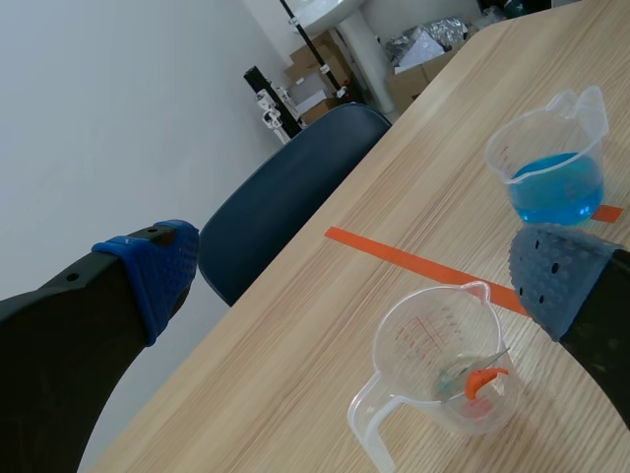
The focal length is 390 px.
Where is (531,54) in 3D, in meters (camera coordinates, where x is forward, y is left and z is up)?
(0.600, -0.333, 0.296)

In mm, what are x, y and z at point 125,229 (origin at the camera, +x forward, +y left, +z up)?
(1118, 560, 42)

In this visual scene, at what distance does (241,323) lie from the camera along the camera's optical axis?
0.557 m

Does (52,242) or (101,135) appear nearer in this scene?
(52,242)

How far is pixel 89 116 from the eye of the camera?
1.138 m

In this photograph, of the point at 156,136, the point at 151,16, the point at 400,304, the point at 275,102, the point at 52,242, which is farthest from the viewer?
the point at 275,102

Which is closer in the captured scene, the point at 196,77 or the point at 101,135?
the point at 101,135

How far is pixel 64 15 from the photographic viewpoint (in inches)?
46.27

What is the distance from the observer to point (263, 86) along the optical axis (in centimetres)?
183.8

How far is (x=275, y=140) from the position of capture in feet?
6.659

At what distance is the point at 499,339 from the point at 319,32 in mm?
2395

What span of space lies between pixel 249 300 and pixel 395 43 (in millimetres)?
2248

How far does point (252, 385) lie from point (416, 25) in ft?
8.399

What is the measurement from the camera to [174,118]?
1443 mm

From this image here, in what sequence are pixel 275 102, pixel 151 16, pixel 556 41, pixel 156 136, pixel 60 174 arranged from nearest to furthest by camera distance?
pixel 556 41 < pixel 60 174 < pixel 156 136 < pixel 151 16 < pixel 275 102

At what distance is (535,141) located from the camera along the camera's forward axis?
384 mm

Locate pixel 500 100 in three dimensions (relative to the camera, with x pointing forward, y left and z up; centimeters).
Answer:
(56.5, -26.8, 21.1)

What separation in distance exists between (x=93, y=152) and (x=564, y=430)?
1245 millimetres

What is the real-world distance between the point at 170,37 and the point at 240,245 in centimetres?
133.1

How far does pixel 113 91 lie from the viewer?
4.088ft

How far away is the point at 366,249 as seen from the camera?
510 mm

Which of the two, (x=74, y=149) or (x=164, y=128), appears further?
(x=164, y=128)

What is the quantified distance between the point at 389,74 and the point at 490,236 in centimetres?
225.9
